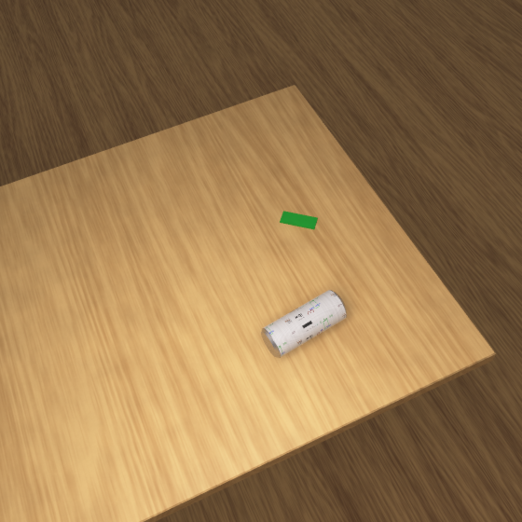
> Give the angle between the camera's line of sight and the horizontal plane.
56 degrees.
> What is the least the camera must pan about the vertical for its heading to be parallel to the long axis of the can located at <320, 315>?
62 degrees.
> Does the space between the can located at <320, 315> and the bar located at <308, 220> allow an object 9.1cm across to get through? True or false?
True.
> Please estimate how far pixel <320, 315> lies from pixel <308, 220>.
22.7cm.
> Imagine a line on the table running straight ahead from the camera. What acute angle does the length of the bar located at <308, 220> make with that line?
70 degrees.
